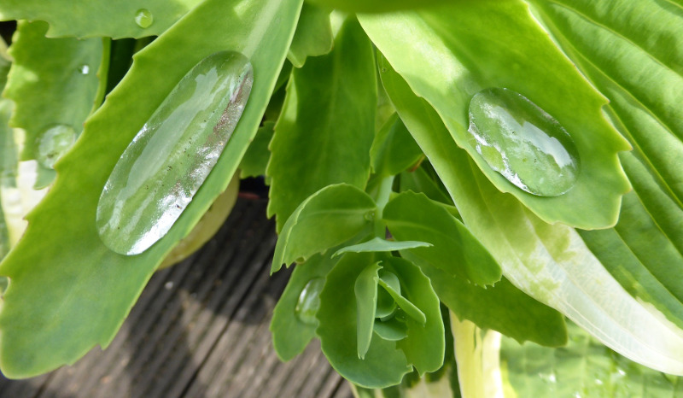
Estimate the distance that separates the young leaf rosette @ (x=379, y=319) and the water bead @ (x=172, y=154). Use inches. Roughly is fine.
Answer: roughly 2 in
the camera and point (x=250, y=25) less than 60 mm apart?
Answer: no
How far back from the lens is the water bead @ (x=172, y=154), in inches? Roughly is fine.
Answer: roughly 5 in
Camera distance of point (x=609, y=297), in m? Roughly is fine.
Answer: roughly 0.15 m
